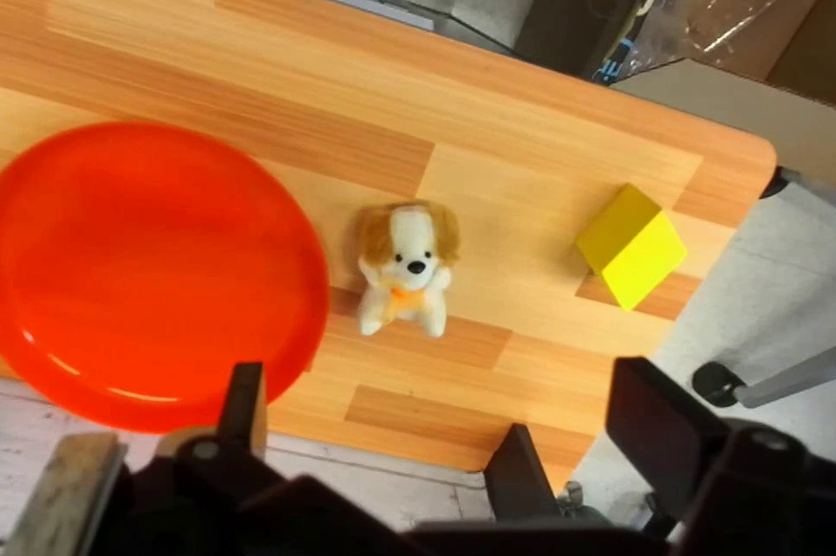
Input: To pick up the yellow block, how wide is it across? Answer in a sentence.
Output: The yellow block is approximately 40mm in width.
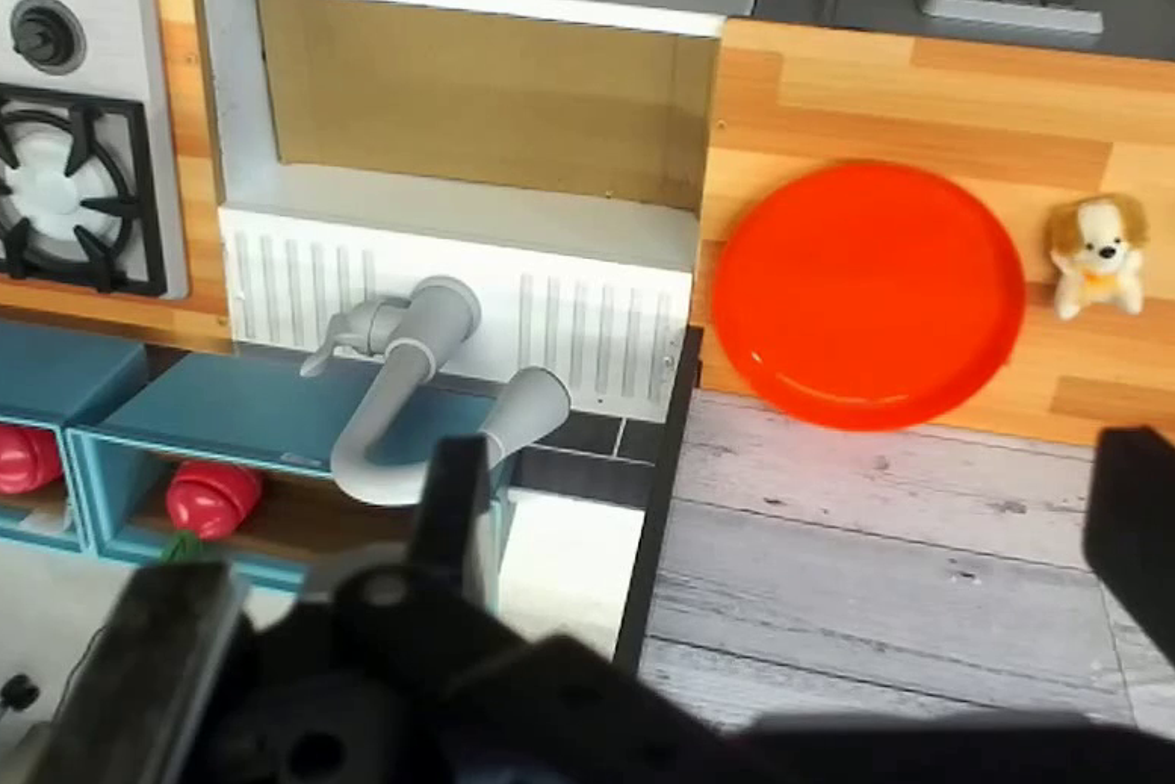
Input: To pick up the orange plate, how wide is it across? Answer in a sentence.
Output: The orange plate is approximately 191mm in width.
